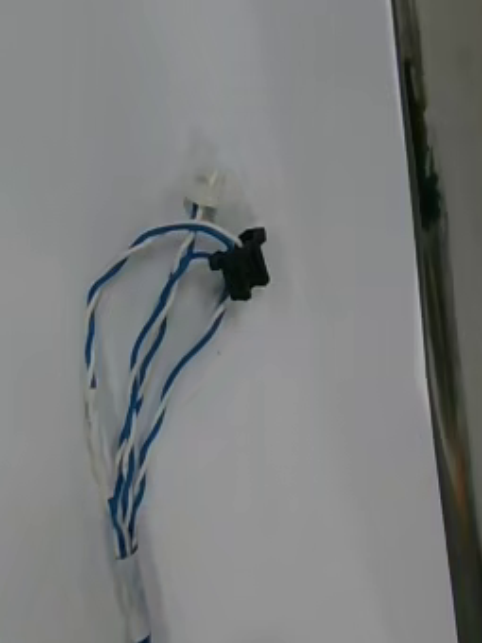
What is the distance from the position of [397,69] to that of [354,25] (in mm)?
11

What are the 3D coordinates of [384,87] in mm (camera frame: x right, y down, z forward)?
(26, -43, 142)

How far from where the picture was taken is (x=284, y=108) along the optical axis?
141mm

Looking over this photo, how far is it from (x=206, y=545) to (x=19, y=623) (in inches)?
1.75

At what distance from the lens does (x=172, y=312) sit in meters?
0.15

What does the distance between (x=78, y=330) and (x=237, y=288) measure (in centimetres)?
3.2

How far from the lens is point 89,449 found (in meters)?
0.15

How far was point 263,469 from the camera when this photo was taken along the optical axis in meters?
0.15

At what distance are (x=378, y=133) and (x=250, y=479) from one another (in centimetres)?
7.3

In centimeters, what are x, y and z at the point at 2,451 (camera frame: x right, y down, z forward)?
(-4.8, 2.6, 14.7)

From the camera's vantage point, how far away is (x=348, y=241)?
14.7 centimetres

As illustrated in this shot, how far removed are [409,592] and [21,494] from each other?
0.09 metres

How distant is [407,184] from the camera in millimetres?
146

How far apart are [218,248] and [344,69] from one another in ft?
0.13

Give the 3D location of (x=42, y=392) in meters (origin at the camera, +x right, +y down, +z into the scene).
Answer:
(-0.039, 0.014, 0.145)

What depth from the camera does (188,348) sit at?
0.484 feet

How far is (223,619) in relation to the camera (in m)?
0.16

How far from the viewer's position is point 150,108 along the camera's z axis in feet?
0.45
